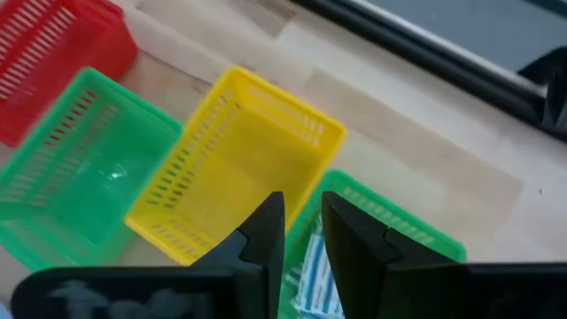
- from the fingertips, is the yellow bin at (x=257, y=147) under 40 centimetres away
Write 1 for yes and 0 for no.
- 1
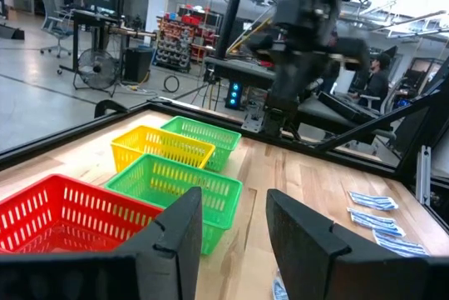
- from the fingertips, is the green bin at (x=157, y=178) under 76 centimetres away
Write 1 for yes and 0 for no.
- 1
